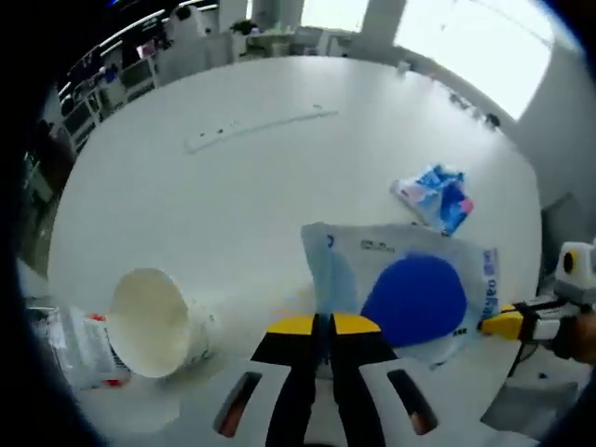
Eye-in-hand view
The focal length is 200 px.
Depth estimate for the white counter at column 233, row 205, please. About 8.2 inches
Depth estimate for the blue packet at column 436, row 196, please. About 8.3 inches
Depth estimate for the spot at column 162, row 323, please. About 3.0 inches
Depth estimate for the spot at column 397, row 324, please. About 5.0 inches
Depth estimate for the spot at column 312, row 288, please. About 6.9 inches
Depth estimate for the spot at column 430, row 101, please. About 22.8 inches
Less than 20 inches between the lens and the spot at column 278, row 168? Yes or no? Yes
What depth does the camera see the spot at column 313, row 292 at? About 6.8 inches
